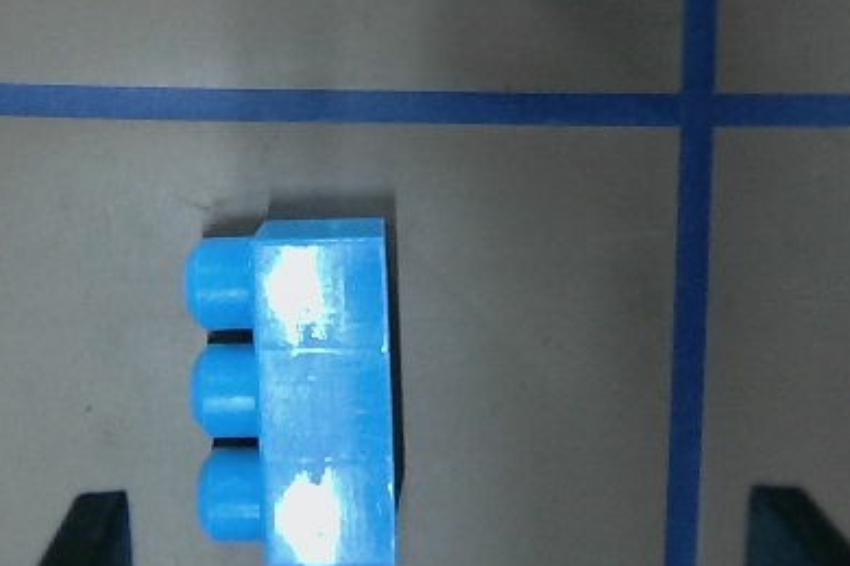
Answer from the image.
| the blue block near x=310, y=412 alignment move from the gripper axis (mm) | left by 28, down by 30 |
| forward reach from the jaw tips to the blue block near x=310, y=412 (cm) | 11.5 |
